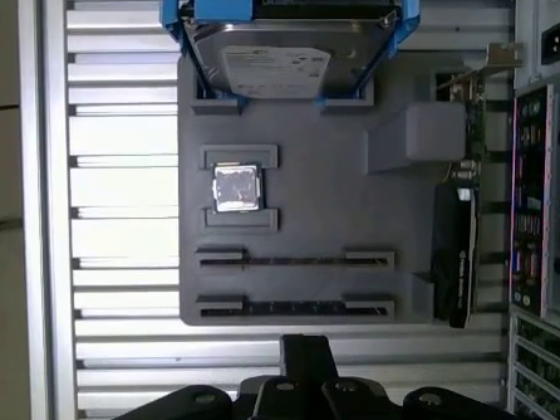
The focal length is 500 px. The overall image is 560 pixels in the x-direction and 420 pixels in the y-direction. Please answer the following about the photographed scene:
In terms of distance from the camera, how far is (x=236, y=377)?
39.0cm

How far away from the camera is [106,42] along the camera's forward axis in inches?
14.84

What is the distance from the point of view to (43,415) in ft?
1.248

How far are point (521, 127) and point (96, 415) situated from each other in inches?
15.54

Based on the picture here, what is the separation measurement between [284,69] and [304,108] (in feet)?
0.274

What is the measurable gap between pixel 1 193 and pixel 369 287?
1091 mm

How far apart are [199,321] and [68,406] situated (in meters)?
0.136

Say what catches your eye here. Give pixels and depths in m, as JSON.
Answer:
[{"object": "grey parts holder", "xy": [318, 184], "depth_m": 0.376}, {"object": "small square chip", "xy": [236, 186], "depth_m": 0.363}, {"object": "upright expansion card", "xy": [450, 260], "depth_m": 0.321}]

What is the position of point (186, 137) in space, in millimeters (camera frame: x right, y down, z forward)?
(-70, -54, 372)

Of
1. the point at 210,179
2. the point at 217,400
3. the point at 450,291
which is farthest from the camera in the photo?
the point at 210,179

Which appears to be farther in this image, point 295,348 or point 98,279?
point 98,279

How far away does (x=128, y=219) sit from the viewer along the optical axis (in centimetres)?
38.1

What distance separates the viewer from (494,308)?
39.2cm

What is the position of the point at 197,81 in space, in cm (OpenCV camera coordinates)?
(-5.5, -8.7, 33.4)

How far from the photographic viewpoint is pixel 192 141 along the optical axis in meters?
0.372

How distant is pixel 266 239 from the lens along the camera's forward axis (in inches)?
14.80

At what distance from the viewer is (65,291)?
0.381m

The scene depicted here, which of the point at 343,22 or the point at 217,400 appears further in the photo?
the point at 343,22
